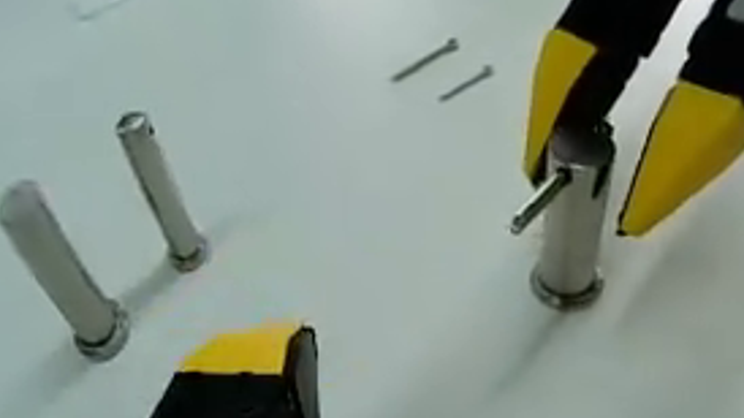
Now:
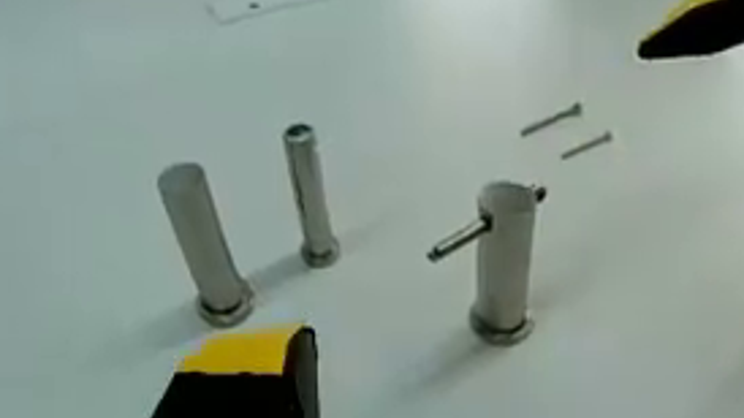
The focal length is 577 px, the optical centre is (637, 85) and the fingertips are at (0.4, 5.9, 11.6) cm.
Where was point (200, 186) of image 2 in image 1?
[40, 208]
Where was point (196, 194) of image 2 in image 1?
[38, 217]
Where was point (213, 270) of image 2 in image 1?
[77, 299]
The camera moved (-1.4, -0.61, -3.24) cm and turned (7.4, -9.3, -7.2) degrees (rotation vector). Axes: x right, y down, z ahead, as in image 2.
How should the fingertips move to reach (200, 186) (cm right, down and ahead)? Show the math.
Same point in image 1: (40, 208)
Lens distortion: too large to triangulate
Depth by eye ~ 15.2 cm
Right of the camera ~ -14.8 cm
Down from the camera ~ 3.5 cm
From the fingertips = (right, down, depth) - fingertips = (-14.8, 3.5, 15.2) - (0.4, 5.9, 11.6) = (-15.2, -2.4, 3.6) cm
Would the fingertips close on that exact spot? no
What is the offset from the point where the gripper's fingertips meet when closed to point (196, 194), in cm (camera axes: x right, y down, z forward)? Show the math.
Same point in image 1: (38, 217)
Lens distortion: too large to triangulate
Depth by eye ~ 15.0 cm
Right of the camera ~ -14.8 cm
Down from the camera ~ 3.7 cm
From the fingertips = (right, down, depth) - fingertips = (-14.8, 3.7, 15.0) - (0.4, 5.9, 11.6) = (-15.2, -2.2, 3.4) cm
Would the fingertips close on that exact spot? no
